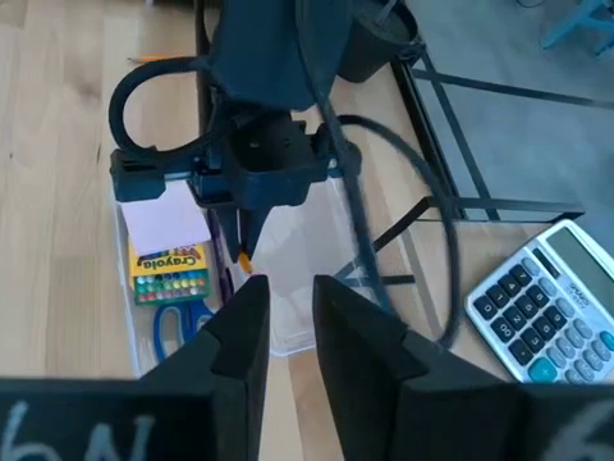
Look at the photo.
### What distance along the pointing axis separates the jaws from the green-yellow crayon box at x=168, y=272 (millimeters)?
263 millimeters

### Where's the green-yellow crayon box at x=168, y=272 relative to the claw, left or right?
left

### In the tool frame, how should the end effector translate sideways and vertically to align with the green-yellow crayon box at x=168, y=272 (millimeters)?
88 millimeters to the left; 125 millimeters down

